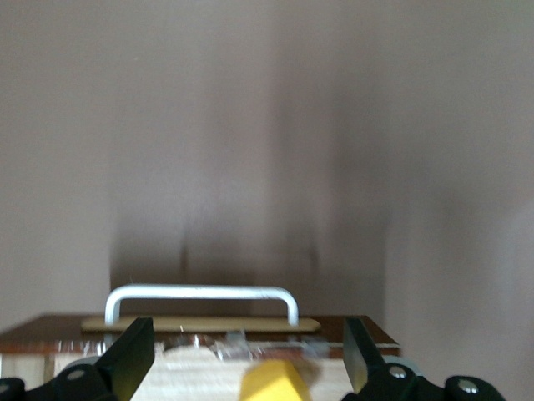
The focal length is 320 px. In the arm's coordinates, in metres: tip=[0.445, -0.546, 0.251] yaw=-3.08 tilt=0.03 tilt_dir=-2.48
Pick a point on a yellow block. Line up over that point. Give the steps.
Yellow block: pixel (273, 380)
Spot straight below the gripper: (257, 237)
Error right in the image ≈ 0.014 m
Error up in the image ≈ -0.100 m
Image right, in the arm's axes = (cos(yaw), sin(yaw)) = (cos(-3.08), sin(-3.08)) = (-0.998, -0.062)
Image up, in the arm's axes = (-sin(yaw), cos(yaw)) = (0.062, -0.998)
Move = error right * image right + error up * image up = 0.014 * (-0.998, -0.062) + (-0.100) * (0.062, -0.998) = (-0.020, 0.099) m
New position = tip + move = (0.445, -0.546) + (-0.020, 0.099) = (0.425, -0.447) m
Distance to move = sqrt((-0.020)^2 + 0.099^2) = 0.101 m
Lined up before moving (within 0.02 m)? 0.101 >= 0.02, so no
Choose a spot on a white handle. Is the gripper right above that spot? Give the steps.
White handle: pixel (178, 291)
Spot straight below the gripper: (257, 237)
Error right in the image ≈ -0.074 m
Error up in the image ≈ -0.031 m
Image right, in the arm's axes = (cos(yaw), sin(yaw)) = (cos(-3.08), sin(-3.08)) = (-0.998, -0.062)
Image up, in the arm's axes = (-sin(yaw), cos(yaw)) = (0.062, -0.998)
Move = error right * image right + error up * image up = -0.074 * (-0.998, -0.062) + (-0.031) * (0.062, -0.998) = (0.072, 0.036) m
New position = tip + move = (0.445, -0.546) + (0.072, 0.036) = (0.517, -0.510) m
Distance to move = sqrt(0.072^2 + 0.036^2) = 0.080 m
Lined up (within 0.02 m)? 0.080 >= 0.02, so no
